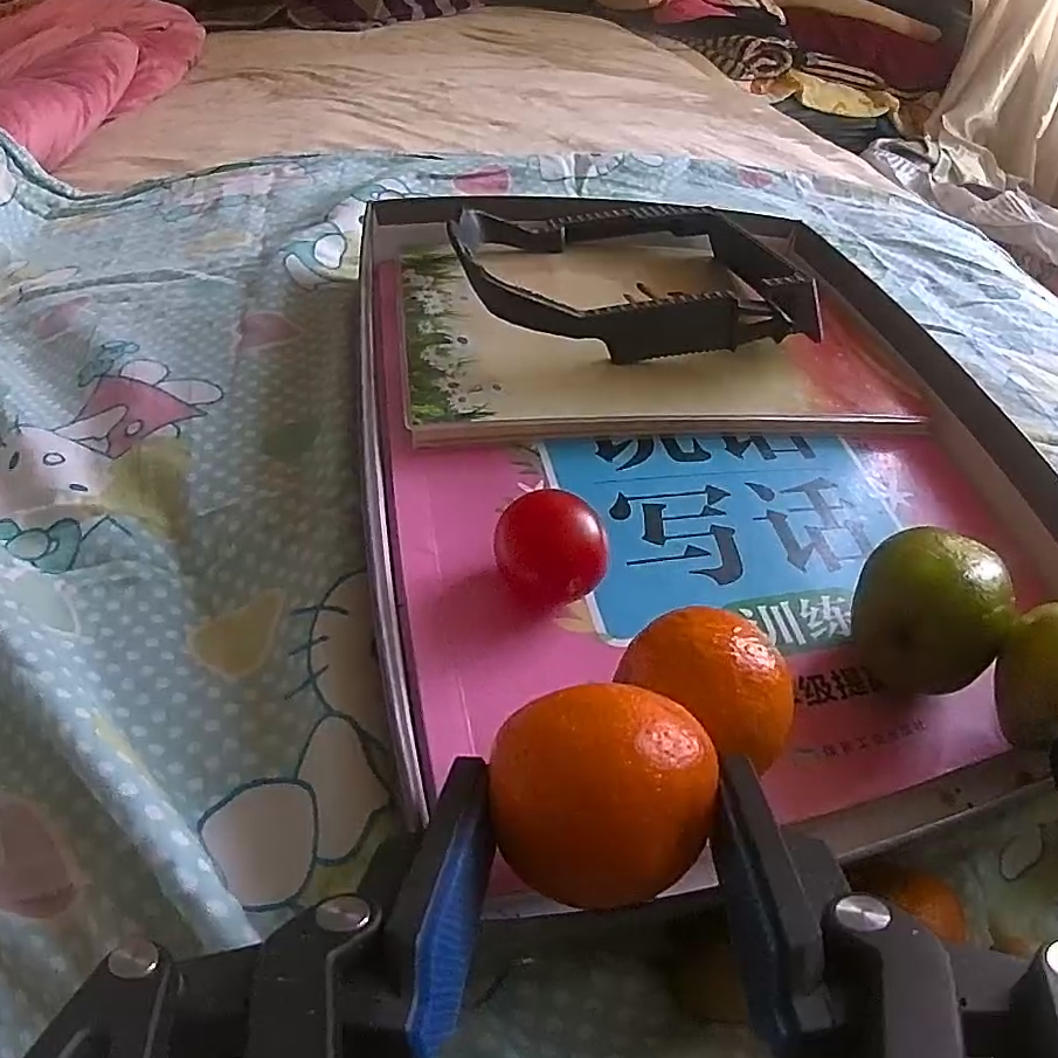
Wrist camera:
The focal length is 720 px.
**Question:** Reading the image from right to left, which do you come to first, the small red fruit @ (x=547, y=540) or the green fruit @ (x=931, y=614)?
**Answer:** the green fruit

**Question:** For a time-of-flight sensor at the lens, would the orange @ (x=600, y=778) or the small red fruit @ (x=547, y=540) return its echo later? Answer the orange @ (x=600, y=778) or the small red fruit @ (x=547, y=540).
**Answer:** the small red fruit

**Question:** Sweeping your gaze from the left side of the picture, which of the orange @ (x=600, y=778) or the green fruit @ (x=931, y=614) would you notice earlier?
**Answer:** the orange

